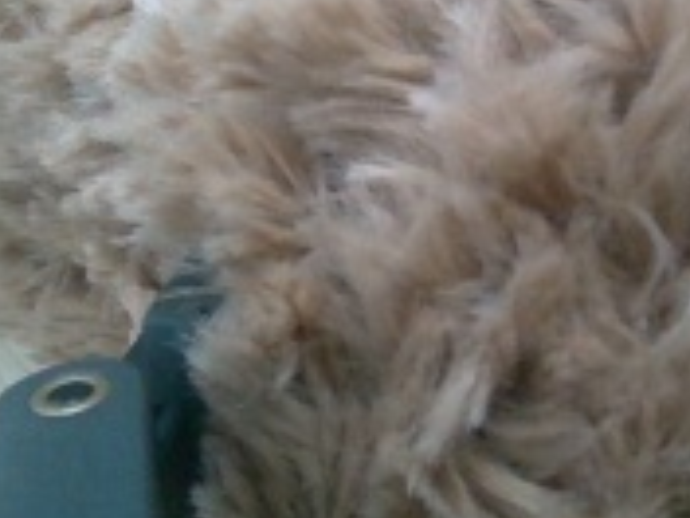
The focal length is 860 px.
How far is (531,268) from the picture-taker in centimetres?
6.7

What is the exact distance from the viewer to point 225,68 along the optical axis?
80 mm

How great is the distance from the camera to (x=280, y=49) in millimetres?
77

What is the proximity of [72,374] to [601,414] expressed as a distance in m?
0.046

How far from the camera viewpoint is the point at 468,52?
0.070m

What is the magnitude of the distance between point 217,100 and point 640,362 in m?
0.044

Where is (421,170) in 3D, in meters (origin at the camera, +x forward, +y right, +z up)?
(0.070, 0.006, 0.007)

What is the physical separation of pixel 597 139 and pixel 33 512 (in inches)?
1.94

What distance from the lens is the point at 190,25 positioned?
0.082 meters

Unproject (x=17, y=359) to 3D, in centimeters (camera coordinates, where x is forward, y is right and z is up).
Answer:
(20.2, -7.0, -2.1)

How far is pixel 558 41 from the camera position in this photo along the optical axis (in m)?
0.067

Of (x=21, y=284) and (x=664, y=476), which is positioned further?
(x=21, y=284)

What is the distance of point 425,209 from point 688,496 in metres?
0.030

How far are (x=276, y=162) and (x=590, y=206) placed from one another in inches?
1.11

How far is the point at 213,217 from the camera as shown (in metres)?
0.080

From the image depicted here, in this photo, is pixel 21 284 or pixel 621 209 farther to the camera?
pixel 21 284

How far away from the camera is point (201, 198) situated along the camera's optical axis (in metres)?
0.080

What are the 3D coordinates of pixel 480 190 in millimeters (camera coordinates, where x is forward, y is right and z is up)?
(68, 11, 6)

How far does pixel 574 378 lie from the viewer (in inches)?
2.59
